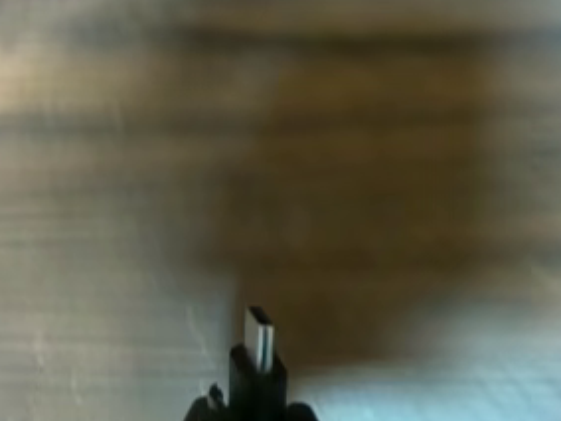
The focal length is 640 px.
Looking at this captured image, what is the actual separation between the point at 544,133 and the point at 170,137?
56 mm

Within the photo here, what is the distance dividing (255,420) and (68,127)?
56 mm

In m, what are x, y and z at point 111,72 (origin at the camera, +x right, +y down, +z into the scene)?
(-0.027, -0.022, 0.101)

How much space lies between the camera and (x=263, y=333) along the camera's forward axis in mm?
107

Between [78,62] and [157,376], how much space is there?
56mm

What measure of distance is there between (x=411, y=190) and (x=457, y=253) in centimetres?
1.2

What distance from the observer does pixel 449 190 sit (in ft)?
0.318

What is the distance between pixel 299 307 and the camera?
10.7 cm

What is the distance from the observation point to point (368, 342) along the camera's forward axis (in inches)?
4.19

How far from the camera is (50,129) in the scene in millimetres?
106

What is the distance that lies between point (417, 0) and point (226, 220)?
0.045 m

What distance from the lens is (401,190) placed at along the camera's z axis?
9.8 cm

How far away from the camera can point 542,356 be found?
102 mm

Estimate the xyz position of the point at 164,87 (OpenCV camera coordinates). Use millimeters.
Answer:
(-18, -19, 100)

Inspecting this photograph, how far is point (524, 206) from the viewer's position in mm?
96

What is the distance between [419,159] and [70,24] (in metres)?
0.058

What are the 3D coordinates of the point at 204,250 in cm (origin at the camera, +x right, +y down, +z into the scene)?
(-1.3, 0.7, 10.7)

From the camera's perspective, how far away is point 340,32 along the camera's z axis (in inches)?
3.67
